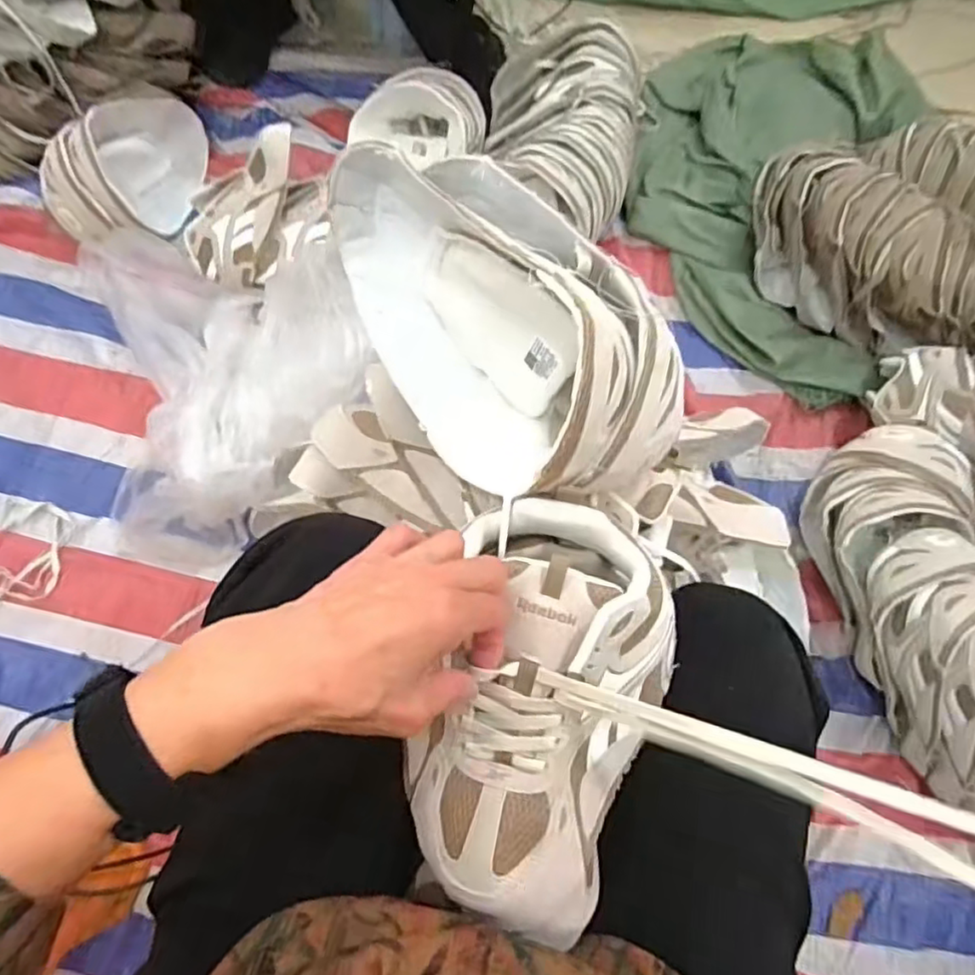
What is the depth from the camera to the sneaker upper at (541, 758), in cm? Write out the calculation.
Opposite edges: (592, 507), (484, 915)
Real size across the line of sight ≈ 24.4 cm
Apparent size = sqrt((592 - 484)^2 + (915 - 507)^2) = 422 px
Focal length ≈ 650 px
Depth = focal length * real size / apparent size = 650 * 24.4 / 422 = 37.6 cm
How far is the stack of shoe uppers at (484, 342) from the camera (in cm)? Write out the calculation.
Opposite edges: (373, 141), (590, 494)
Real size across the line of sight ≈ 25.8 cm
Apparent size = sqrt((590 - 373)^2 + (494 - 141)^2) = 414 px
Depth = focal length * real size / apparent size = 650 * 25.8 / 414 = 40.5 cm
